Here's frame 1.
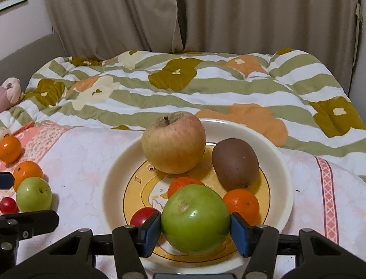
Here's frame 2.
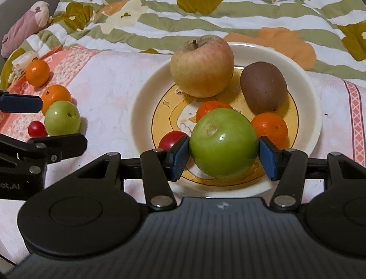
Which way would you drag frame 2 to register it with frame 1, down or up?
Down
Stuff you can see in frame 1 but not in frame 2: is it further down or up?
Up
